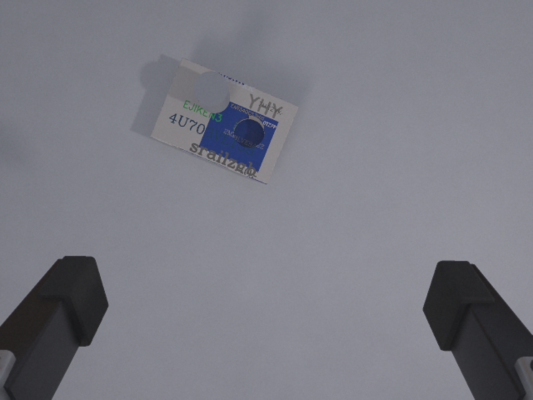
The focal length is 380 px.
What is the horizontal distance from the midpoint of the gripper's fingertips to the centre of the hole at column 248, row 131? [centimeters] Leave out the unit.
7

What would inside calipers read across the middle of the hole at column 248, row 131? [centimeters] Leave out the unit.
2

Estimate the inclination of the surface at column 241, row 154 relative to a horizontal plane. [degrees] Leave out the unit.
0

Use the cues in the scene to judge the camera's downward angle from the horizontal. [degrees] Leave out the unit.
87

